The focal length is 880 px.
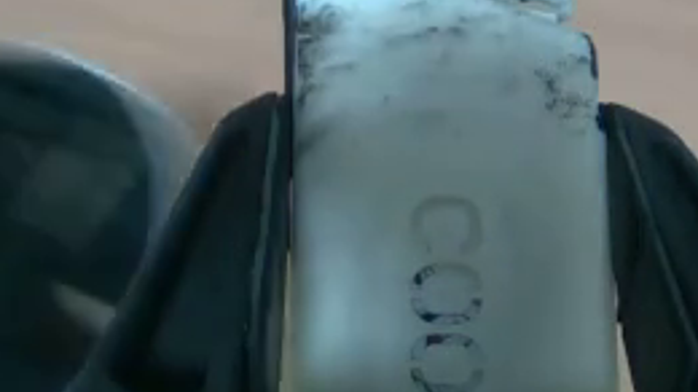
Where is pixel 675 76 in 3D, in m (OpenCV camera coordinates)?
(0.207, -0.076, 0.545)

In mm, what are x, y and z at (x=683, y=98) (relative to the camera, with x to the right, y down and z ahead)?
(209, -61, 537)

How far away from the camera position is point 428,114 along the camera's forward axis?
0.416 feet

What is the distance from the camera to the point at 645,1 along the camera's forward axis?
0.572 meters

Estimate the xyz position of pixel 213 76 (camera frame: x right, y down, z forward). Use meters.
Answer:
(-0.089, -0.080, 0.583)

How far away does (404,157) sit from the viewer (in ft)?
0.407

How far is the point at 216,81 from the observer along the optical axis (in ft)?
1.896

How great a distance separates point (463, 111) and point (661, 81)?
0.458m

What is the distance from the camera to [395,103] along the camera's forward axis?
12.8cm

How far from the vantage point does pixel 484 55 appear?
0.427 ft

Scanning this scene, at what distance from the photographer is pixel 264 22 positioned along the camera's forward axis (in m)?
0.609

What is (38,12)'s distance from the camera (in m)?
0.639

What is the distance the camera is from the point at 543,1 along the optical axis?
0.445 feet
